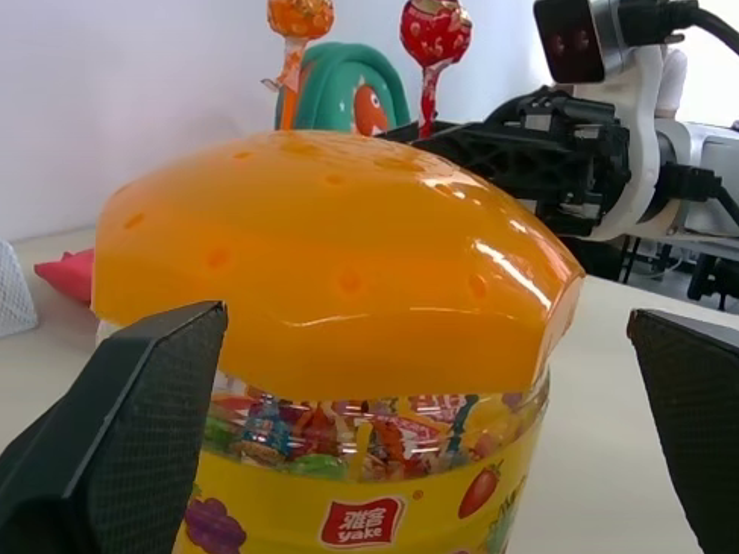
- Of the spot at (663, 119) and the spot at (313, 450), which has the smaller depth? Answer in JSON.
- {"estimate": "spot at (313, 450)"}
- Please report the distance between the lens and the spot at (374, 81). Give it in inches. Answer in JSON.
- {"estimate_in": 27.6}
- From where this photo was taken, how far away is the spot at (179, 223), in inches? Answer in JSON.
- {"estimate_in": 5.1}
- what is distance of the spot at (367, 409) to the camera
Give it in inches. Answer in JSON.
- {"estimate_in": 5.0}
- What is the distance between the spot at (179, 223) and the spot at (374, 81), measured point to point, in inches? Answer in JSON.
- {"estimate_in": 24.2}
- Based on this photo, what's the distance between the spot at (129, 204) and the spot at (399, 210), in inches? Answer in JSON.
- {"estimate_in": 2.5}
